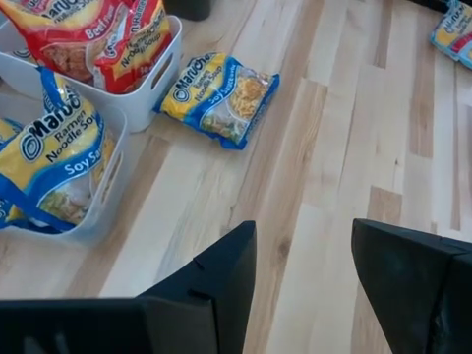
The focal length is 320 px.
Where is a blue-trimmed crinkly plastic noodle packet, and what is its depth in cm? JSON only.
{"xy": [42, 170], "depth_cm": 25.8}
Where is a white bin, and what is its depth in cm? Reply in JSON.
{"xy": [139, 106], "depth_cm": 35.4}
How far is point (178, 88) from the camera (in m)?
0.396
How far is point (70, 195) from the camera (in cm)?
27.5
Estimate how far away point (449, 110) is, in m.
0.533
